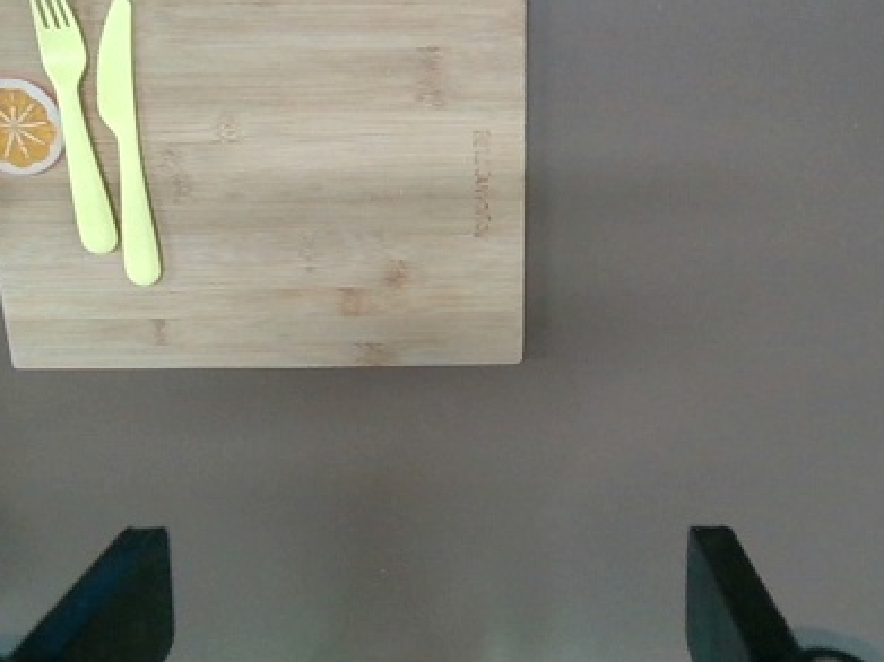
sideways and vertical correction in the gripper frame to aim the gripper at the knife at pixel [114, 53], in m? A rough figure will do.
Left: 0.21 m, up: 0.13 m
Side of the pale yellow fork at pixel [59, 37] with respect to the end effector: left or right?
Left
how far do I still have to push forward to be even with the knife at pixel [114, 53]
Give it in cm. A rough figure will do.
36 cm
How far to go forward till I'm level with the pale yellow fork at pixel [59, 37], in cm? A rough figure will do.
35 cm
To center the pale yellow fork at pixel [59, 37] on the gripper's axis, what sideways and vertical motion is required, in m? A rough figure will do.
Left: 0.24 m, up: 0.13 m
